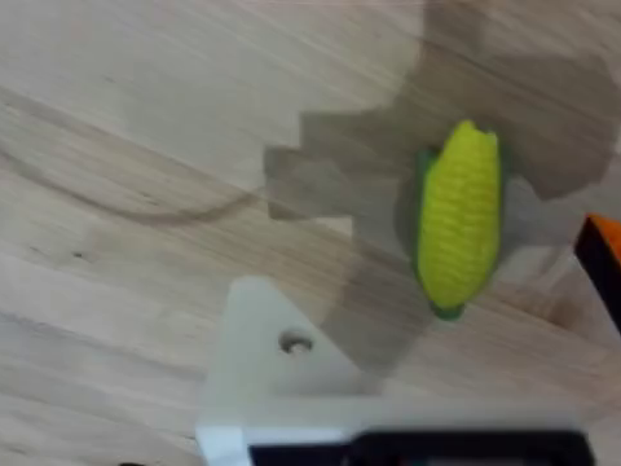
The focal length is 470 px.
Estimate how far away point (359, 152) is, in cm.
19.5
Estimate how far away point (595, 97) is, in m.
0.185
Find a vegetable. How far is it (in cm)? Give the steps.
Location: (459, 212)
Edges: (419, 218), (500, 222)
Size in pixels = sqrt((500 - 419)^2 + (222 - 218)^2) = 81 px
Physical size ≈ 3.0 cm
Distance = focal length * physical size / size in pixels = 470 * 3.0 / 81 = 17.4 cm
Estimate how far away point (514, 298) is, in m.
0.239
